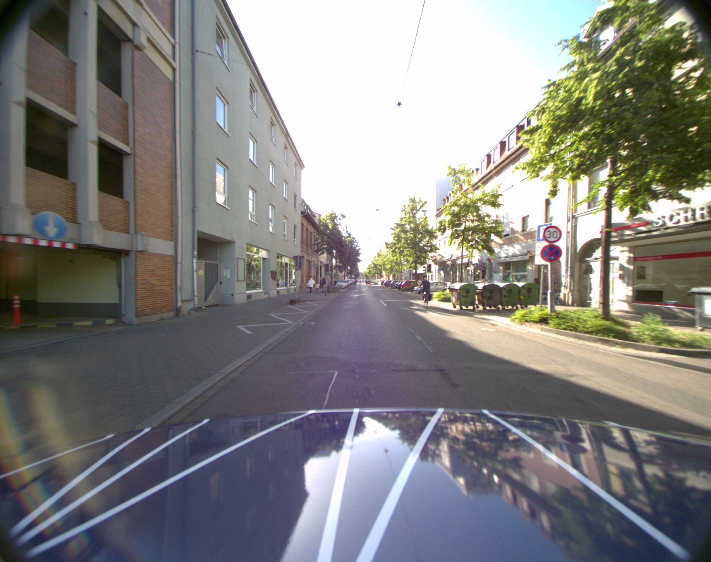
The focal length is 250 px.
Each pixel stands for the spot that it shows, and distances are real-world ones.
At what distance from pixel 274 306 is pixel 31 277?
8494 mm

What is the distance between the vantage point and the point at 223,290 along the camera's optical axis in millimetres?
12480

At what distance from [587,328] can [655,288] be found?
29.3 ft

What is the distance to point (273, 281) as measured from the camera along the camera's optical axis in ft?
59.2

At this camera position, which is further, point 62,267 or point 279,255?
point 279,255

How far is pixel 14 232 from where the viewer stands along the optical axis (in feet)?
14.7

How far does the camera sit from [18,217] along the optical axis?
4546 mm

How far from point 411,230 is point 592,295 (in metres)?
21.5

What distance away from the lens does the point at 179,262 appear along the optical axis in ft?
28.5

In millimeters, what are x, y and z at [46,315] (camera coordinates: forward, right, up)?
(7622, -9469, -975)

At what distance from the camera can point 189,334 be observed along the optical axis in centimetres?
708

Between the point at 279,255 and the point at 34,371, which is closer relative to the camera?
the point at 34,371

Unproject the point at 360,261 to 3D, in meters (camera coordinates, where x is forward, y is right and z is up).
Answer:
(56.05, 0.85, 5.07)

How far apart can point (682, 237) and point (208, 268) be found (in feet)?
62.3

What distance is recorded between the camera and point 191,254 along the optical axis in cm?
915

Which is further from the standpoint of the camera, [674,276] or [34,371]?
[674,276]

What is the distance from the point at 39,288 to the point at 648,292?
24499 millimetres

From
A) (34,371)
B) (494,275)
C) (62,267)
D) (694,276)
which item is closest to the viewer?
(34,371)

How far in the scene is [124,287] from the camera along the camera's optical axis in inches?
278

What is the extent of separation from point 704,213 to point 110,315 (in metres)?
19.1

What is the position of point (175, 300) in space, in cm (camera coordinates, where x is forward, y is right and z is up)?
(862, -625, -57)

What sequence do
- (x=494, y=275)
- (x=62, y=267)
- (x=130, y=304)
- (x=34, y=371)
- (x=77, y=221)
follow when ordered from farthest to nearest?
(x=494, y=275)
(x=62, y=267)
(x=130, y=304)
(x=77, y=221)
(x=34, y=371)

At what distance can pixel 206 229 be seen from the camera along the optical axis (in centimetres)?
1011
